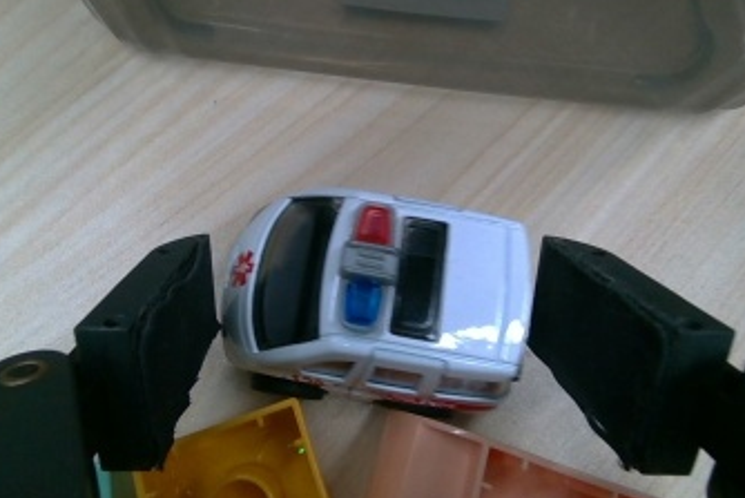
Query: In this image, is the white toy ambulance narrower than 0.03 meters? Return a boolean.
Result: false
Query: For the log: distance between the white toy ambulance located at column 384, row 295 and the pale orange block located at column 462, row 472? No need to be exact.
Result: 0.04 meters
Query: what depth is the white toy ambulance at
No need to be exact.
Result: 0.08 meters
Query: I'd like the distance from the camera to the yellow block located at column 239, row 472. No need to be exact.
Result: 0.09 meters
